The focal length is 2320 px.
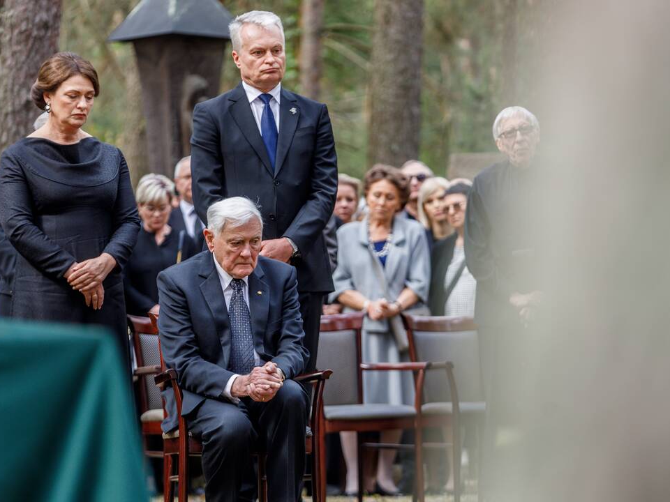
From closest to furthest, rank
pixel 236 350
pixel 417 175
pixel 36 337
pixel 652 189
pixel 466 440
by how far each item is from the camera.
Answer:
pixel 652 189 < pixel 36 337 < pixel 236 350 < pixel 466 440 < pixel 417 175

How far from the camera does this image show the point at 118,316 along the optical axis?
10.8 metres

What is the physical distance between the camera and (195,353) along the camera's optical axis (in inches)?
397

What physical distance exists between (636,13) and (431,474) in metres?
12.4

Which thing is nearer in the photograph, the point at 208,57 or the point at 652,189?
the point at 652,189

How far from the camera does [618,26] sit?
132 inches

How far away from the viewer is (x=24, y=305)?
1046 centimetres

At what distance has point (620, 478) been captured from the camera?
331cm

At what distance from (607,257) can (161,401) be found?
10.1 m

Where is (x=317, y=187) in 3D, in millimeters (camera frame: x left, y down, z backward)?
(83, -299, -10867)

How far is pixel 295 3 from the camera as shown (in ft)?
134

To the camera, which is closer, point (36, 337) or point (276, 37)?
point (36, 337)

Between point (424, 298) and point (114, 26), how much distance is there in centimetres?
2358

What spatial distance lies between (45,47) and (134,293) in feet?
12.8

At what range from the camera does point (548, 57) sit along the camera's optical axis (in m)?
3.53

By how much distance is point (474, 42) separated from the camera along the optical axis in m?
47.0

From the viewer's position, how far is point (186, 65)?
21557mm

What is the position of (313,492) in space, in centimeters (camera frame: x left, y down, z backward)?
(10, 109, -1049)

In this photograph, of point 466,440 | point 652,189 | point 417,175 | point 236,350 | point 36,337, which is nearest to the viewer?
point 652,189

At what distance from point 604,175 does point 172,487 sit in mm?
7398

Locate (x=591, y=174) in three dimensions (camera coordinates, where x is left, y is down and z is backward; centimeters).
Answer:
(-38, -11, -341)

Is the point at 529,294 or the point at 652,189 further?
the point at 529,294

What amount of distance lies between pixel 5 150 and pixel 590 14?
7309 mm
